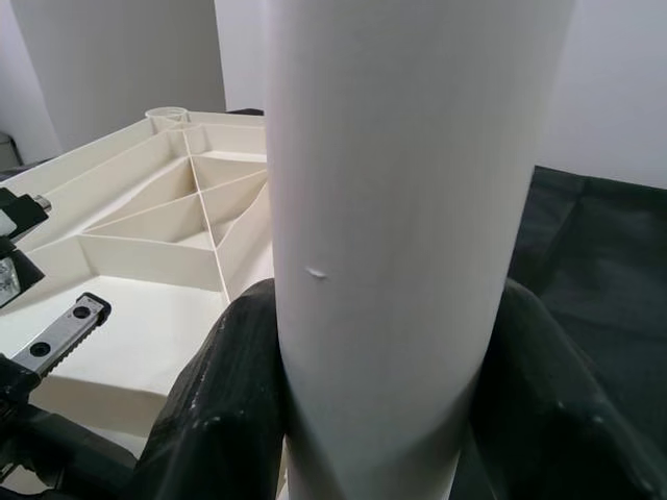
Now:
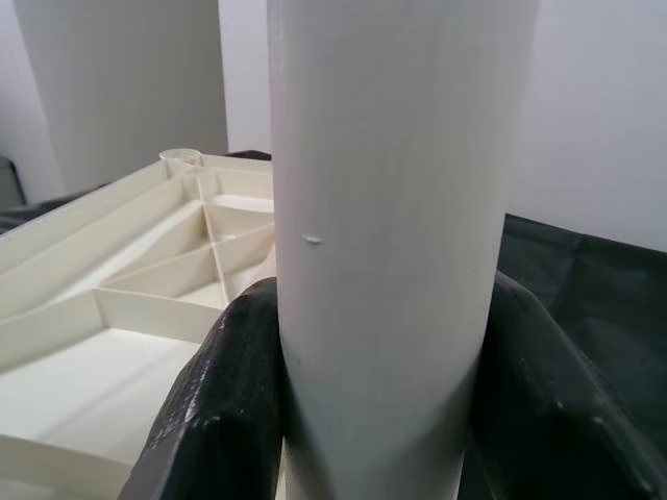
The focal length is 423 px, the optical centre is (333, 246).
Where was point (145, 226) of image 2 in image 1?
[132, 180]
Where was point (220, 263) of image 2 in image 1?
[207, 211]
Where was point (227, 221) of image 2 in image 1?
[214, 171]
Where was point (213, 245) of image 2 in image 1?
[199, 192]
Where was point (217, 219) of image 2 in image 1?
[204, 169]
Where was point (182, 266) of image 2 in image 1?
[170, 213]
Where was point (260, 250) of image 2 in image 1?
[247, 200]
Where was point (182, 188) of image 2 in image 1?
[169, 142]
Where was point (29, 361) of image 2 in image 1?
[14, 308]
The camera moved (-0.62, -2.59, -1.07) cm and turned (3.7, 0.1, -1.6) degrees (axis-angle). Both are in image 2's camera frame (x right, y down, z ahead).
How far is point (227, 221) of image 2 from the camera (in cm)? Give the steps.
Same point in image 1: (214, 171)
Lens distortion: small
With the camera's turn undone = (214, 171) rotated by (-3.7, -0.1, 1.6) degrees = (216, 196)
Disparity in y = 196 - 221 = -25 px
Pixels from centre = 196 - 246 = -50 px
Depth = (focal length * move down - pixels from centre * move ahead) / disparity = (423 * (-2.59) - (-50) * (-1.07)) / (-25) = (-1095.57 - 53.5) / (-25) = -1149.07 / (-25) = 46.0 cm
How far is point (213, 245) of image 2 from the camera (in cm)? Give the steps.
Same point in image 1: (199, 192)
Lens distortion: small
With the camera's turn undone = (199, 192) rotated by (-3.7, -0.1, 1.6) degrees = (200, 216)
Disparity in y = 216 - 245 = -29 px
Pixels from centre = 216 - 246 = -30 px
Depth = (focal length * move down - pixels from centre * move ahead) / disparity = (423 * (-2.59) - (-30) * (-1.07)) / (-29) = (-1095.57 - 32.1) / (-29) = -1127.67 / (-29) = 38.9 cm
